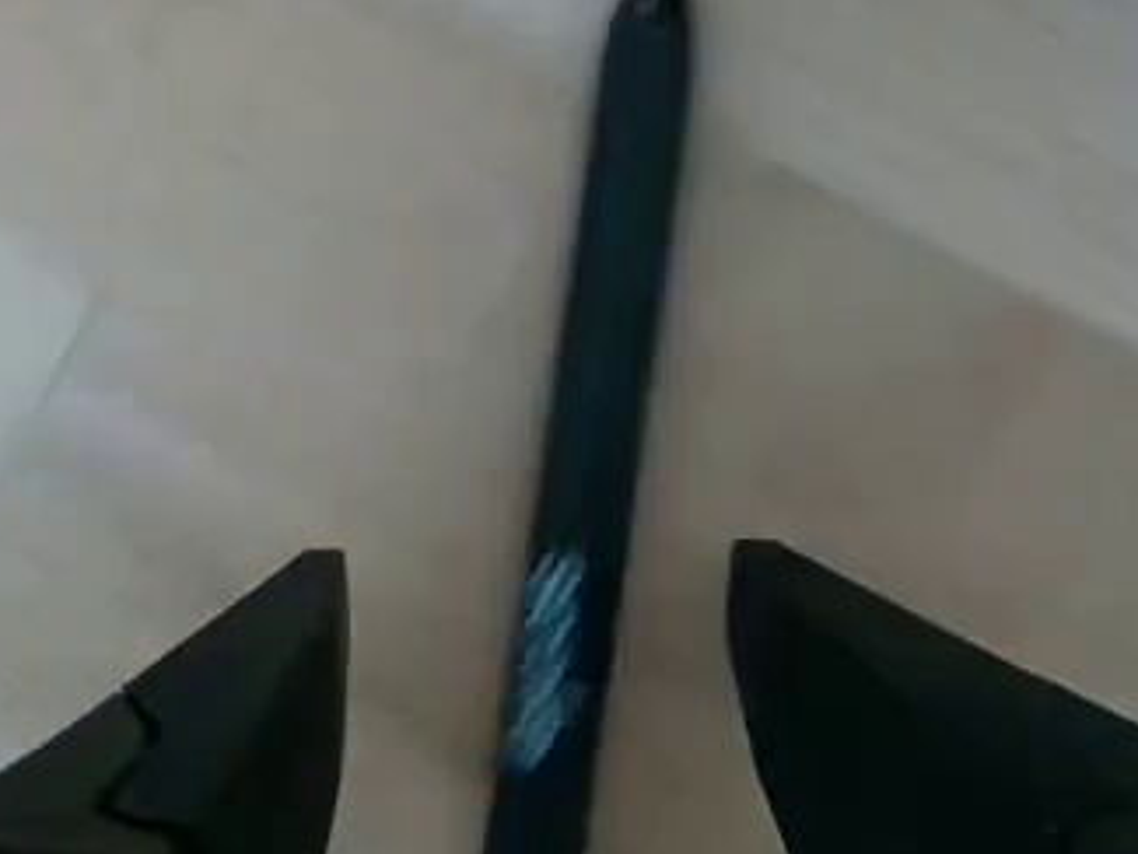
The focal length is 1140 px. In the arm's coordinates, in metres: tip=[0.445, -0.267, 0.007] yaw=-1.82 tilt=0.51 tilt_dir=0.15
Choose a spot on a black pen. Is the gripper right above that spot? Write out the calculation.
Black pen: pixel (586, 498)
Going straight down, the gripper lands at: (537, 578)
Gap right in the image ≈ 0.005 m
Gap up in the image ≈ 0.009 m
Image right, in the arm's axes = (cos(yaw), sin(yaw)) = (cos(-1.82), sin(-1.82)) = (-0.247, -0.969)
Image up, in the arm's axes = (-sin(yaw), cos(yaw)) = (0.969, -0.247)
Move = gap right × image right + gap up × image up = 0.005 × (-0.247, -0.969) + 0.009 × (0.969, -0.247) = (0.007, -0.007) m
Target = tip + move = (0.445, -0.267) + (0.007, -0.007) = (0.452, -0.274) m
Length of the move = √(0.007² + (-0.007)²) = 0.010 m
Lined up (within 0.02 m)? 0.010 < 0.02, so yes
